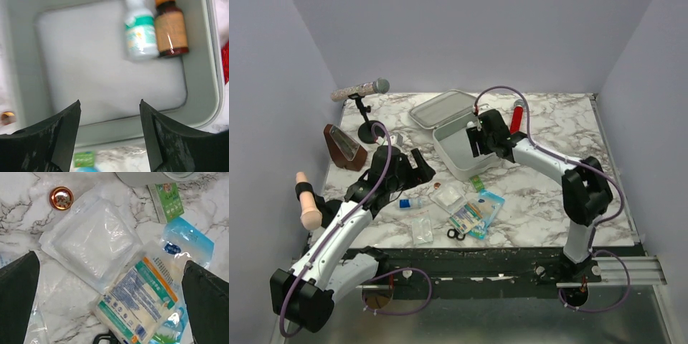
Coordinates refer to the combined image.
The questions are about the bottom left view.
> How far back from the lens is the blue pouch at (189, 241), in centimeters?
39.6
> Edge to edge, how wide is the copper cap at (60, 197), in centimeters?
2.6
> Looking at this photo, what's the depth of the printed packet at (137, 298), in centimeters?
34.8
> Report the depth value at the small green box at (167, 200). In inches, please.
14.2
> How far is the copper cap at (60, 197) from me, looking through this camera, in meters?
0.295
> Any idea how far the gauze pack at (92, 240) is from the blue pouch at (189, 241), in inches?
6.4
